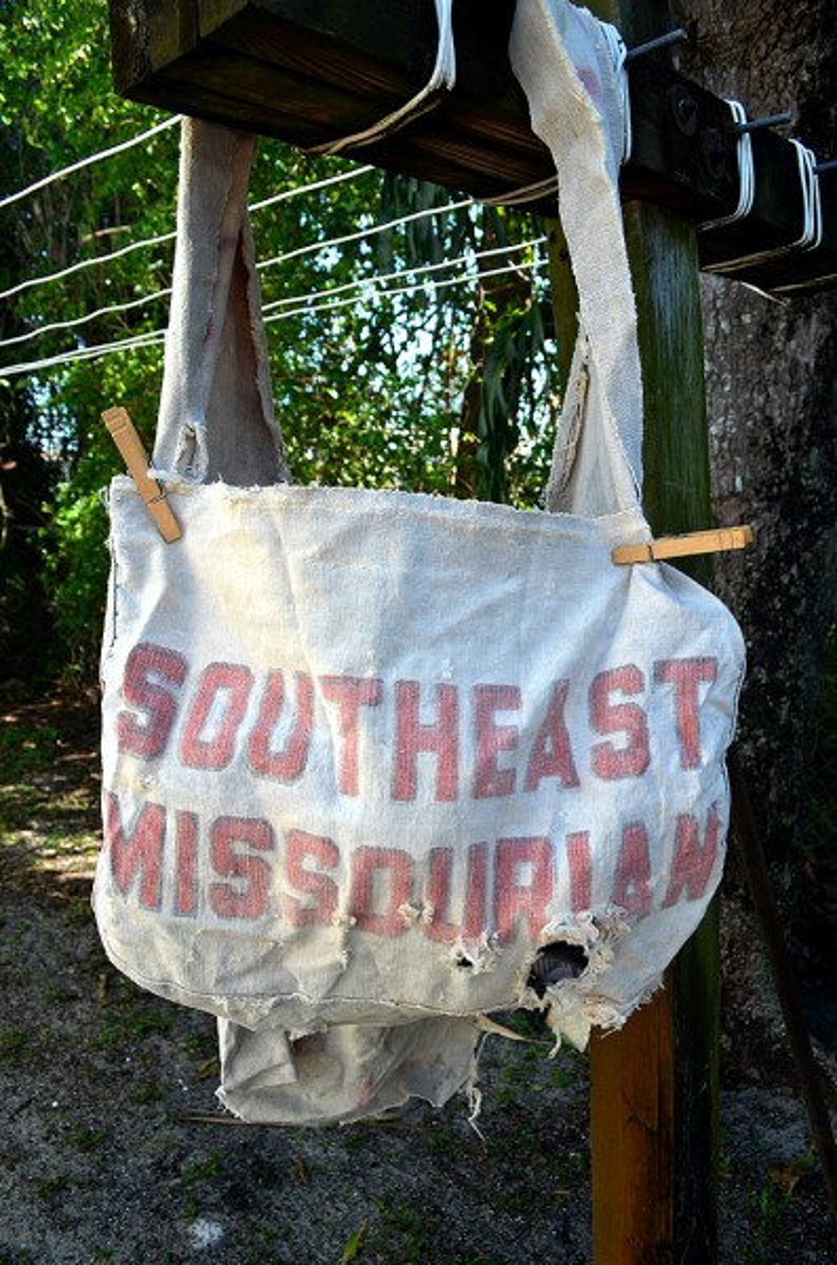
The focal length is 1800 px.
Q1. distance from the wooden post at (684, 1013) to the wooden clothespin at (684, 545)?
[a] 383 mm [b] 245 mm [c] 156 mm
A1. [a] 383 mm

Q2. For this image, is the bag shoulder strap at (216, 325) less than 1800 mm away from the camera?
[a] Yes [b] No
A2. [a] Yes

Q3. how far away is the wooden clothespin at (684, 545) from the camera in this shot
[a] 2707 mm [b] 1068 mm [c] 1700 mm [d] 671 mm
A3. [b] 1068 mm

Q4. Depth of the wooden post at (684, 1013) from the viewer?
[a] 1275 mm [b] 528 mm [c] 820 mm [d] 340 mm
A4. [a] 1275 mm

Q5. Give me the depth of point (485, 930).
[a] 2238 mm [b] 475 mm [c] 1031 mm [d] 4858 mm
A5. [c] 1031 mm

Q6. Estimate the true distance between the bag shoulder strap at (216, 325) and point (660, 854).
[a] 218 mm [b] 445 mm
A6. [b] 445 mm

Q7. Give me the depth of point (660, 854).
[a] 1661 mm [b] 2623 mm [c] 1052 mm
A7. [c] 1052 mm

